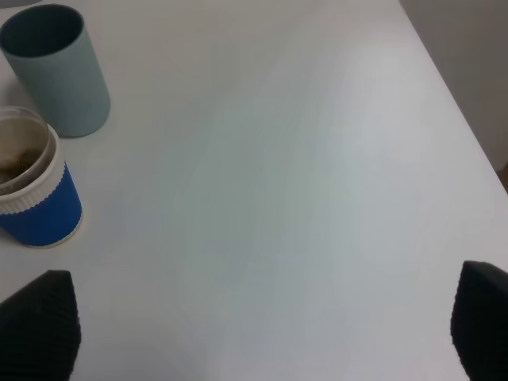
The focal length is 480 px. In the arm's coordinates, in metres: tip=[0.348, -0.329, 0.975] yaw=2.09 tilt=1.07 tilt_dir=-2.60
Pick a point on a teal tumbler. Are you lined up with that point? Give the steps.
Teal tumbler: pixel (58, 73)
Spot straight below the gripper: below the picture
Error right in the picture ≈ -0.166 m
Error up in the picture ≈ 0.269 m
Picture right, in the arm's axes = (cos(yaw), sin(yaw)) = (cos(2.09), sin(2.09)) = (-0.496, 0.868)
Picture up, in the arm's axes = (-sin(yaw), cos(yaw)) = (-0.868, -0.496)
Move = error right × picture right + error up × picture up = -0.166 × (-0.496, 0.868) + 0.269 × (-0.868, -0.496) = (-0.151, -0.278) m
Goal = tip + move = (0.348, -0.329) + (-0.151, -0.278) = (0.197, -0.607) m
Distance to move = √((-0.151)² + (-0.278)²) = 0.316 m
Lined up (within 0.02 m)? 0.316 ≥ 0.02, so no
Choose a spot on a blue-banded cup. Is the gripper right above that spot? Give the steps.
Blue-banded cup: pixel (36, 198)
Spot straight below the gripper: below the picture
Error right in the picture ≈ -0.157 m
Error up in the picture ≈ 0.152 m
Picture right, in the arm's axes = (cos(yaw), sin(yaw)) = (cos(2.09), sin(2.09)) = (-0.496, 0.868)
Picture up, in the arm's axes = (-sin(yaw), cos(yaw)) = (-0.868, -0.496)
Move = error right × picture right + error up × picture up = -0.157 × (-0.496, 0.868) + 0.152 × (-0.868, -0.496) = (-0.054, -0.212) m
Goal = tip + move = (0.348, -0.329) + (-0.054, -0.212) = (0.294, -0.541) m
Distance to move = √((-0.054)² + (-0.212)²) = 0.219 m
Lined up (within 0.02 m)? 0.219 ≥ 0.02, so no
